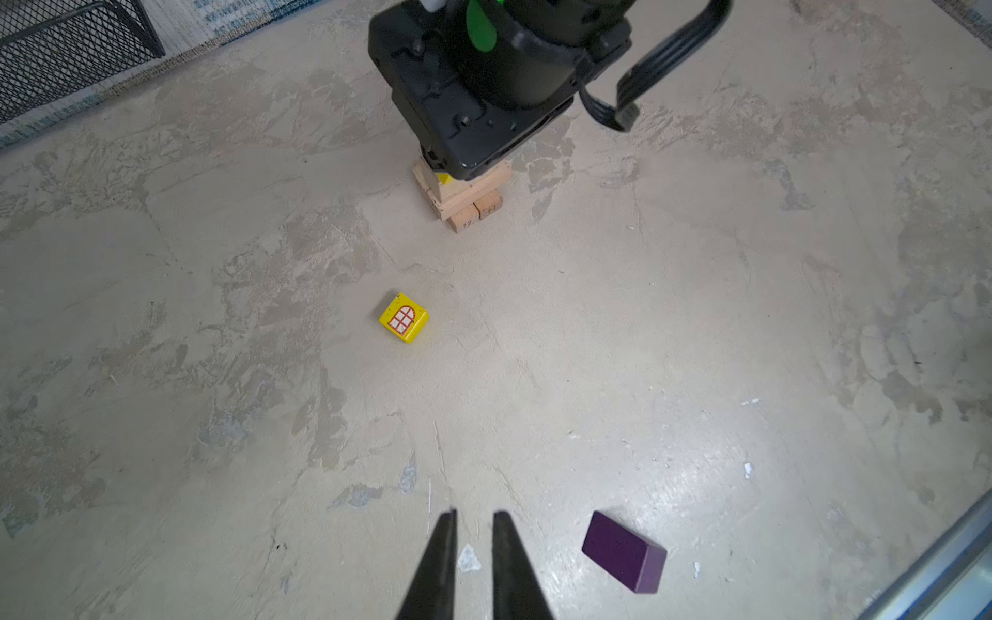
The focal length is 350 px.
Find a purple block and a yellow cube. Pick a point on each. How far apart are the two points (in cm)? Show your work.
Purple block: at (628, 556), depth ≈ 23.7 cm
Yellow cube: at (404, 317), depth ≈ 28.4 cm
Gap in the image plane ≈ 22.2 cm
Depth gap = 28.4 - 23.7 = 4.7 cm
Total distance = √(gap in the image plane² + depth gap²) = √(22.2² + 4.7²) = 22.7 cm
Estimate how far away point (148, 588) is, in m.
0.253
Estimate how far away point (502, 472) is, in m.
0.273
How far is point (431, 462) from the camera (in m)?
0.275
